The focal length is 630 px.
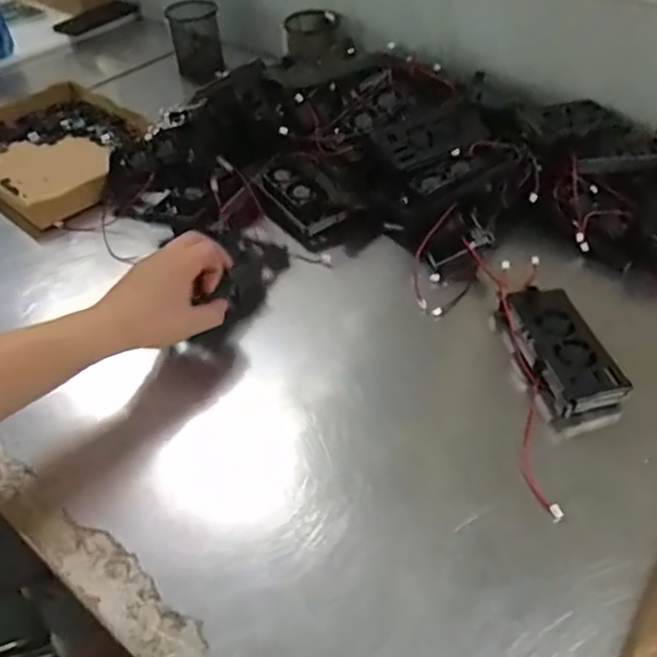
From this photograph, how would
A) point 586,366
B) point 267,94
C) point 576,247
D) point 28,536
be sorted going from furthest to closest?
1. point 267,94
2. point 576,247
3. point 586,366
4. point 28,536

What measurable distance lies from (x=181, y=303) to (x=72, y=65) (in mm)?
809

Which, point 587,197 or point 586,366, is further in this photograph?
point 587,197

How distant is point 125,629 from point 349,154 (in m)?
0.554

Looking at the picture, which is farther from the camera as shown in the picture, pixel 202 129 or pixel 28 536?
pixel 202 129

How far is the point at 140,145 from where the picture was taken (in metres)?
0.791

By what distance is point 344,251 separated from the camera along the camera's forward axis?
2.505 feet

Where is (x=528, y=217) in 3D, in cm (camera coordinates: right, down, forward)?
(22.3, -12.3, 71.9)

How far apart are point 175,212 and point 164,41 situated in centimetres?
55.5

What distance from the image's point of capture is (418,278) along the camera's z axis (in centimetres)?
68.2

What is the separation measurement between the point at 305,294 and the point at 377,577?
1.063ft

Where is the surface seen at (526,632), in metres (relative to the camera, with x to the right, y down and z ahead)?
(0.133, 0.204, 0.428)

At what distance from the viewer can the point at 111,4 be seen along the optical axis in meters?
1.270

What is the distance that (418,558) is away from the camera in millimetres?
472

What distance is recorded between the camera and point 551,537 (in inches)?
18.72

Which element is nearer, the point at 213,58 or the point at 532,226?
the point at 532,226

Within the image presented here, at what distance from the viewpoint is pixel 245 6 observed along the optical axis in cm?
118.2

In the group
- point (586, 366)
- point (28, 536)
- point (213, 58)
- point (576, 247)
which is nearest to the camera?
point (28, 536)

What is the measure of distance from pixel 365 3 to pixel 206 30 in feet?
0.889

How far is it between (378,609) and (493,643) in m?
0.079

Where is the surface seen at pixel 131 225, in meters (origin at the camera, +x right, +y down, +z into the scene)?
(-0.242, -0.127, 0.773)

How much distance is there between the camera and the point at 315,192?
2.442 ft

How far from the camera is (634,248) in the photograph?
0.697 m
